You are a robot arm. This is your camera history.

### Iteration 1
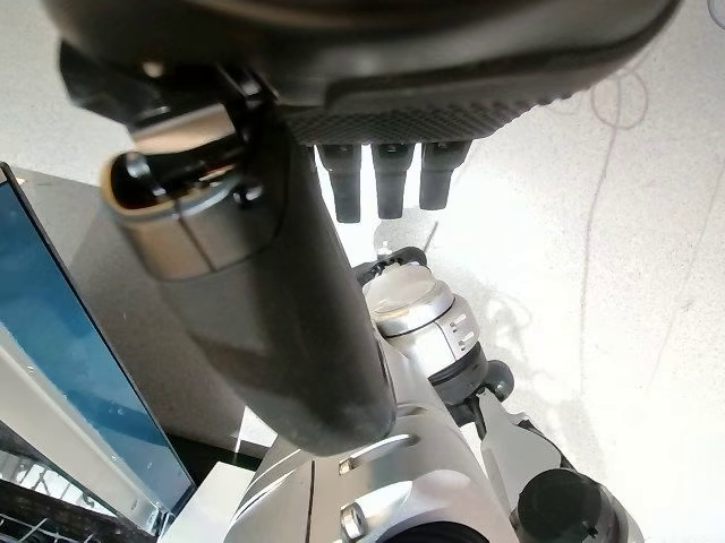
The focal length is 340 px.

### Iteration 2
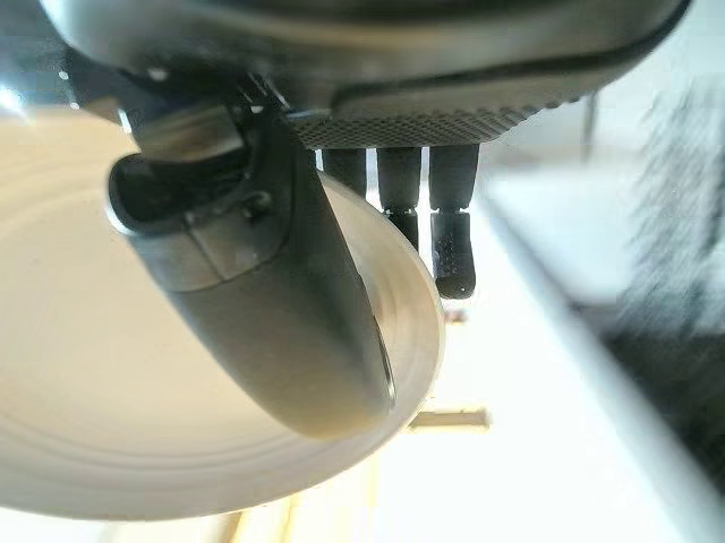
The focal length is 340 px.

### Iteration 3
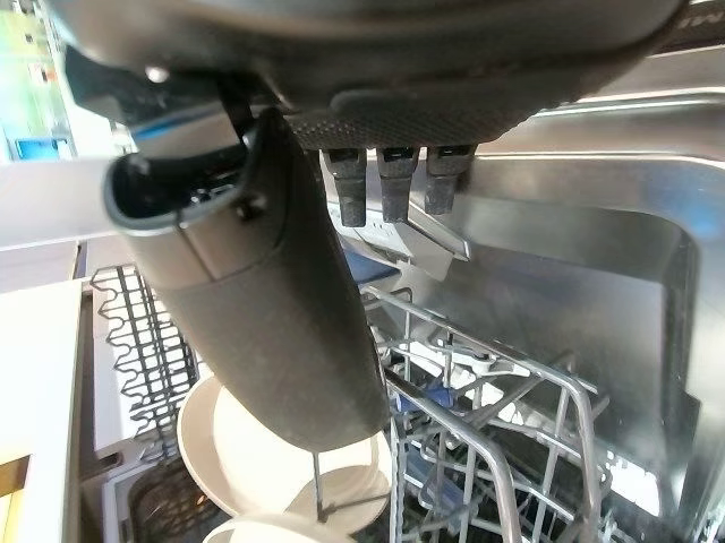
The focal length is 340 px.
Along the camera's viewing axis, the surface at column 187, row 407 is 13 inches out.
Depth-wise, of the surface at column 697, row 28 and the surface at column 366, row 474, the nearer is the surface at column 697, row 28.
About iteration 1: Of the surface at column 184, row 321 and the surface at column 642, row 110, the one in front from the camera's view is the surface at column 184, row 321.
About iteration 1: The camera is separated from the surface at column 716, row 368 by 27 inches.
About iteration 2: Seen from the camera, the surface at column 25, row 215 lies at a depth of 4 inches.
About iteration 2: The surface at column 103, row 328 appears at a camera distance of 5 inches.
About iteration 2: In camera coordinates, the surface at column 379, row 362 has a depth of 4 inches.
